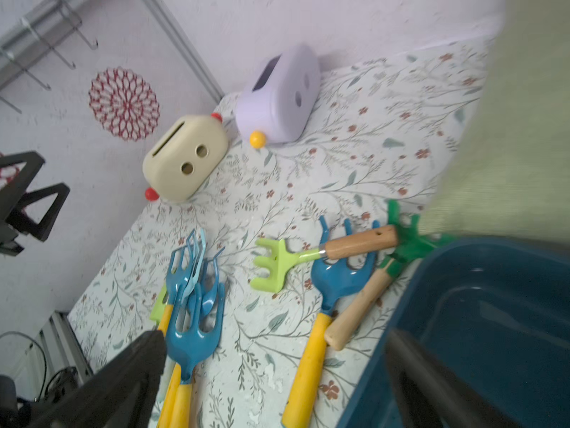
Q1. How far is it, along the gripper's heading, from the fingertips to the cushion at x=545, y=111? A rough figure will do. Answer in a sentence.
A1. Depth-wise, along the approach, the cushion at x=545, y=111 lies in front of the fingers by 12 cm.

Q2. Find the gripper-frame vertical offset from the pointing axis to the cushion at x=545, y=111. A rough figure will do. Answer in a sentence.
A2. The vertical component of the cushion at x=545, y=111's offset from the gripper axis, in the wrist image, is 7 cm up.

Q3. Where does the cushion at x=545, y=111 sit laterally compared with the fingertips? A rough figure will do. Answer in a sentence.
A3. The TCP must translate sideways to align with the cushion at x=545, y=111, by 19 cm right.

